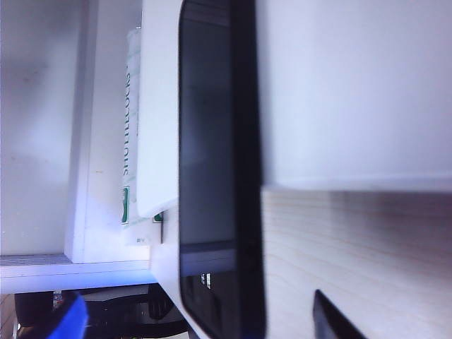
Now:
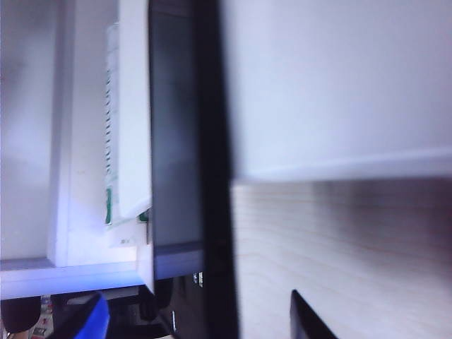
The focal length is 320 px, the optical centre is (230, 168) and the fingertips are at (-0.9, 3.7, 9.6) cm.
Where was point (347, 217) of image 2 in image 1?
[364, 223]
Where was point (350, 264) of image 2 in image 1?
[367, 268]
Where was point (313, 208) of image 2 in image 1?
[331, 214]
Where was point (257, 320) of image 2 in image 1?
[274, 319]
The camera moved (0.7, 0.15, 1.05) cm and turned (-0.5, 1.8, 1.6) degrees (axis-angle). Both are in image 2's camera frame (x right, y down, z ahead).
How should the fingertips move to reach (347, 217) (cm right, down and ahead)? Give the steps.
Same point in image 1: (364, 223)
Lens distortion: small
With the camera's turn undone = (364, 223) rotated by (0.5, -1.8, -1.6) degrees = (354, 216)
Parallax in x = 354 - 347 = 7 px, too small to triangulate
Estimated depth ≈ 13.2 cm
Right of the camera = (x - centre x) * depth / focal length = (347 - 230) * 13.2 / 320 = 4.8 cm
Down from the camera = (y - centre y) * depth / focal length = (217 - 168) * 13.2 / 320 = 2.0 cm
Offset = (right, down, depth) - fingertips = (4.8, 2.0, 13.2) - (-0.9, 3.7, 9.6) = (5.7, -1.7, 3.6) cm
Between the fingers? no
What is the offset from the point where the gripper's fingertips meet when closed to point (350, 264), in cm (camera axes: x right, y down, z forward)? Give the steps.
Same point in image 1: (367, 268)
Lens distortion: small
With the camera's turn undone = (367, 268) rotated by (0.5, -1.8, -1.6) degrees = (358, 260)
Parallax in x = 358 - 350 = 8 px, too small to triangulate
Estimated depth ≈ 13.1 cm
Right of the camera = (x - centre x) * depth / focal length = (350 - 230) * 13.1 / 320 = 4.9 cm
Down from the camera = (y - centre y) * depth / focal length = (264 - 168) * 13.1 / 320 = 3.9 cm
Offset = (right, down, depth) - fingertips = (4.9, 3.9, 13.1) - (-0.9, 3.7, 9.6) = (5.8, 0.2, 3.5) cm
Between the fingers? no
